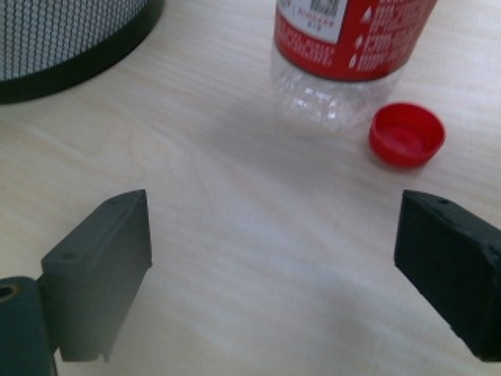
Q: Is the red cap @ (406, 133) narrow enough for a 8 cm grip?
A: yes
Q: Which way in the image, up or down, should the robot move the red cap @ (406, 133) to put it at the bottle?
A: up
